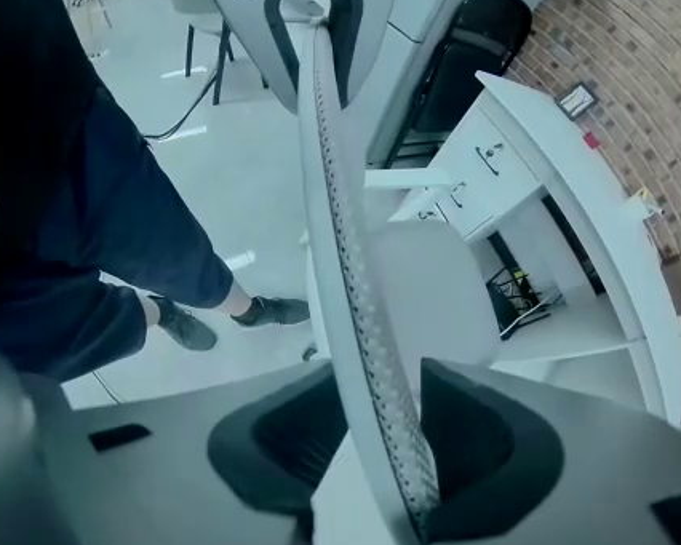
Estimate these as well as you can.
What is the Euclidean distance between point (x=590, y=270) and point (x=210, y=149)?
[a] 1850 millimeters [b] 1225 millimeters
a
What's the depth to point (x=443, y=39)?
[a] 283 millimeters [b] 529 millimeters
b
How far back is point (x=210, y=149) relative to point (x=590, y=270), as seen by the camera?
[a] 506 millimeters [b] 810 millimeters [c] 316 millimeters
c
